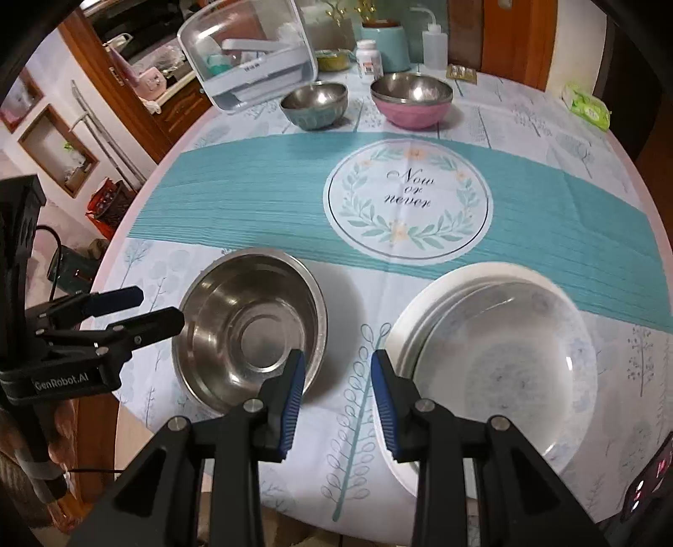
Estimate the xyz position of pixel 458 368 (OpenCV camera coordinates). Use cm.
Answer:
(9.6, 6.2, 18.1)

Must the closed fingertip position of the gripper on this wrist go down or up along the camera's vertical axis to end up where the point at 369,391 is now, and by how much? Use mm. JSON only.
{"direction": "down", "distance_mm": 48}

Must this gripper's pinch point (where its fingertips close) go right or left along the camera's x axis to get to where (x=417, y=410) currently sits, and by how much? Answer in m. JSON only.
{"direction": "right", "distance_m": 0.025}

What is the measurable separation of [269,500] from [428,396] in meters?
0.18

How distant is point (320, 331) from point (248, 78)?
0.53 meters

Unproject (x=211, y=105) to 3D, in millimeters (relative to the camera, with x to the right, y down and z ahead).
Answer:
(-805, -1181, 1189)

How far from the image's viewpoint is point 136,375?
25.1 cm

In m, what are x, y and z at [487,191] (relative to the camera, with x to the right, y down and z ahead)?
(0.180, -0.118, 0.254)

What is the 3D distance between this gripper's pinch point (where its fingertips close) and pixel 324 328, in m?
0.05

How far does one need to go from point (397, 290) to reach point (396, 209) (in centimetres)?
9.5

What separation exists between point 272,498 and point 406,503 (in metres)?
0.12

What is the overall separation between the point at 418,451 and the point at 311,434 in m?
0.16

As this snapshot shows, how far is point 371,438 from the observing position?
18.7cm

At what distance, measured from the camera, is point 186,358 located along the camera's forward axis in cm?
20.1

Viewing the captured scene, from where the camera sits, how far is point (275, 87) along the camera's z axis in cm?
42.1

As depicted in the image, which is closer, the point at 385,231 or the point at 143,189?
the point at 385,231

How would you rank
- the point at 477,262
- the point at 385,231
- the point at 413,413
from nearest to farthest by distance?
1. the point at 413,413
2. the point at 477,262
3. the point at 385,231

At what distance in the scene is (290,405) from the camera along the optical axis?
8.5 cm

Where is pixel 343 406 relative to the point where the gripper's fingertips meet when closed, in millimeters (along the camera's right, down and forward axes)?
(4, 61, 72)

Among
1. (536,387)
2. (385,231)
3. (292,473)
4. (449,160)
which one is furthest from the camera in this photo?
(449,160)

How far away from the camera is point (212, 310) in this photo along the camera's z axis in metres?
0.23

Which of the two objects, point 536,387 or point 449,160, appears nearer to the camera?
point 536,387

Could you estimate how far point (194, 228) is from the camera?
321 millimetres

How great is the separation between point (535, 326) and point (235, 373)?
0.28 metres

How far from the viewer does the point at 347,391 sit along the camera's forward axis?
0.21 metres

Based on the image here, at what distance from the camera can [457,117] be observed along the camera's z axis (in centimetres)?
31.8

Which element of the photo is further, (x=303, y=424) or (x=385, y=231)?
(x=385, y=231)
